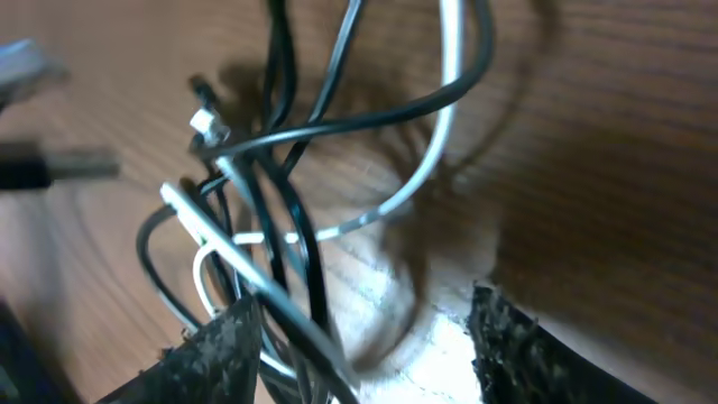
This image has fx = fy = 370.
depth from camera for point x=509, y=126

around 9.8 centimeters

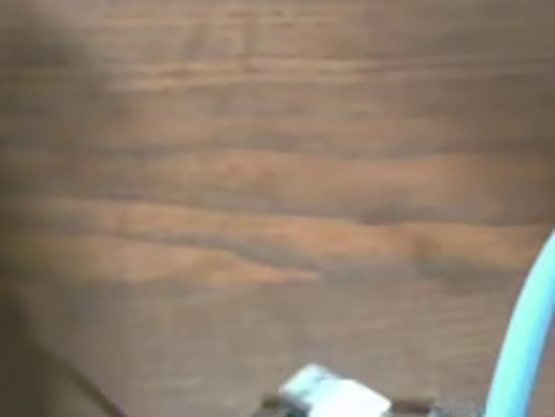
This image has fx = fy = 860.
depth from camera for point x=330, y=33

around 34.8 centimeters

